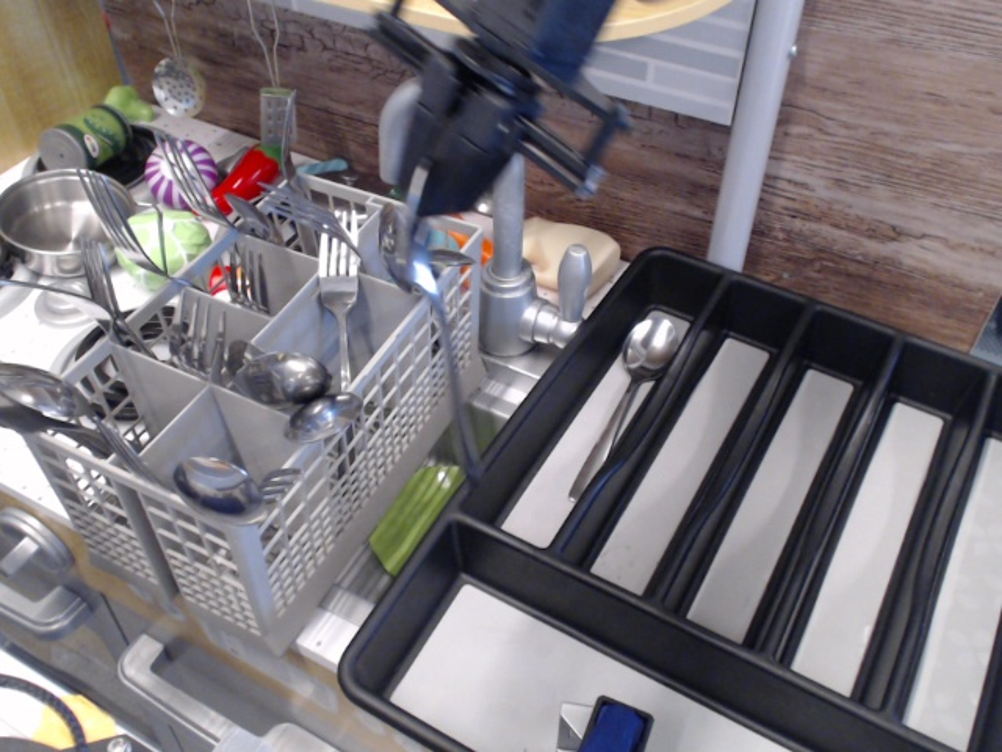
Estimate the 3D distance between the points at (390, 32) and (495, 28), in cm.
4.7
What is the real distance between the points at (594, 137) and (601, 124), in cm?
0.5
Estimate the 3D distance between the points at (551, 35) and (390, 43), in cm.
6.3
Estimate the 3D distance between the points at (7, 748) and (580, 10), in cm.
28.0
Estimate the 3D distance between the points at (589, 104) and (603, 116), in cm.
0.6
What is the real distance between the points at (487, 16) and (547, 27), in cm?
2.1
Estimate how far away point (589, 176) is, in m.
0.32
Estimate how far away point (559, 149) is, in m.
0.32
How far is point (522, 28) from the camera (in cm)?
30.6
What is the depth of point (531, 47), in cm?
30.7
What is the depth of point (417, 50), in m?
0.34
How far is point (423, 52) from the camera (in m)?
0.33
